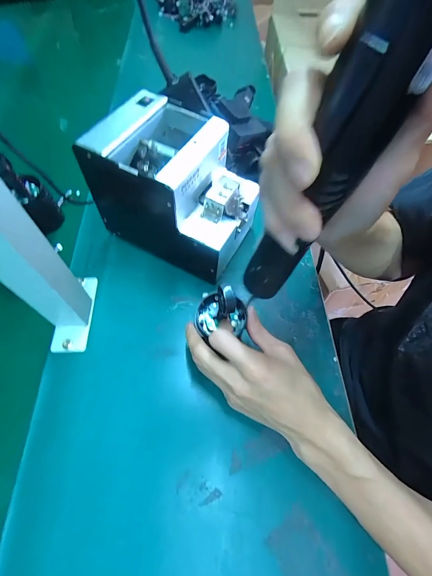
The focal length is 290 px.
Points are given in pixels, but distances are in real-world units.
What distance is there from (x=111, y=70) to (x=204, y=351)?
1.270 metres

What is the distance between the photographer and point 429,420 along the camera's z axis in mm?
283

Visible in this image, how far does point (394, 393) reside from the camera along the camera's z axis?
341 mm

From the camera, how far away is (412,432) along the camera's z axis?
1.035 ft

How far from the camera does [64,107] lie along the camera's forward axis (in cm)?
137.3

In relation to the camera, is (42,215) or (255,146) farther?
(255,146)

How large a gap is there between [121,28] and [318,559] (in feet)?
4.243

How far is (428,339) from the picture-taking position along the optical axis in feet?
0.854

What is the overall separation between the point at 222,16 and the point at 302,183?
92.7 centimetres

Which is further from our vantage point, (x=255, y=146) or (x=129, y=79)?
(x=129, y=79)

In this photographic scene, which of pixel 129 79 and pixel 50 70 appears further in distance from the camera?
pixel 50 70

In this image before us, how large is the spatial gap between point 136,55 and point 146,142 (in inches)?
16.01

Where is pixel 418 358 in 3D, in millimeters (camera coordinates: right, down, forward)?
(197, 69, 275)

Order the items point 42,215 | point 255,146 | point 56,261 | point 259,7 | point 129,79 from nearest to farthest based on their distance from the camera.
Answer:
1. point 56,261
2. point 42,215
3. point 255,146
4. point 129,79
5. point 259,7

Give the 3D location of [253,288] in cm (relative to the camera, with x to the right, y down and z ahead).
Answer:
(3.2, 0.0, 24.4)

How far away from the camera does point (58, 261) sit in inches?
11.34

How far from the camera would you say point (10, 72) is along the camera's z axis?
3.915 feet

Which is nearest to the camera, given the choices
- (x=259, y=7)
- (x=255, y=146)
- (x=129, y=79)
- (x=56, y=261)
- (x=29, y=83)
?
(x=56, y=261)

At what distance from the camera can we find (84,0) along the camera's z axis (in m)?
0.830

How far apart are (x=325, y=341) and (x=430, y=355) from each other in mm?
115

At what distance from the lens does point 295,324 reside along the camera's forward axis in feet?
1.220

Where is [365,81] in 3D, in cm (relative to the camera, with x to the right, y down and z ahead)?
(6.1, -8.4, 11.6)

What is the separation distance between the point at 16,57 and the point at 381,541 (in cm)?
166.1
